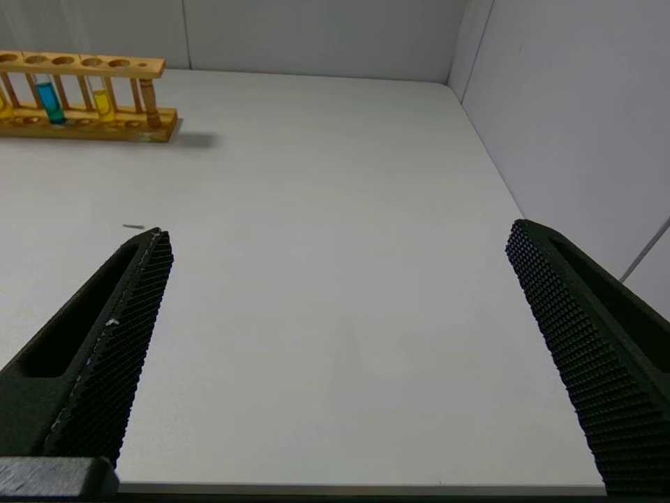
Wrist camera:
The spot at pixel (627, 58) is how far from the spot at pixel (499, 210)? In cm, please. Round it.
18 centimeters

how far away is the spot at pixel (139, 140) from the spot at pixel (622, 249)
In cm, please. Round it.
52 centimeters

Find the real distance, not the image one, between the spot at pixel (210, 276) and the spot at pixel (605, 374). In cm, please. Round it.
32 centimeters

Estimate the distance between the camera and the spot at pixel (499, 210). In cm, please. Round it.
53 centimeters

